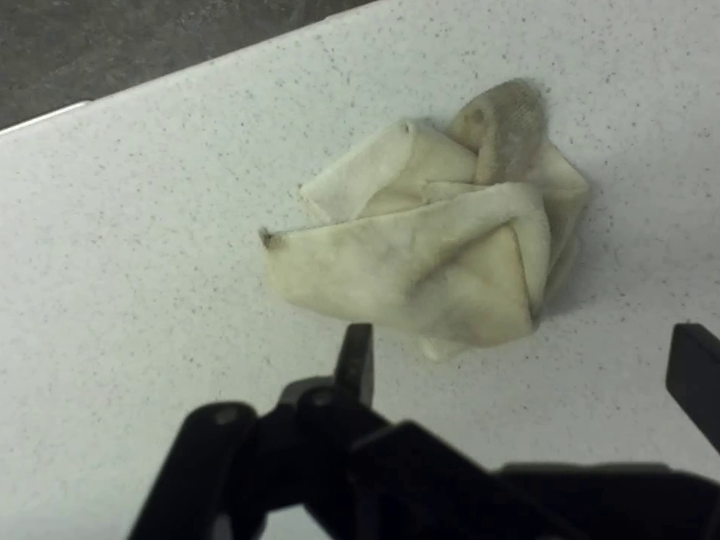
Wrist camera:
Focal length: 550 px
the cloth breadth: 7.6 inches
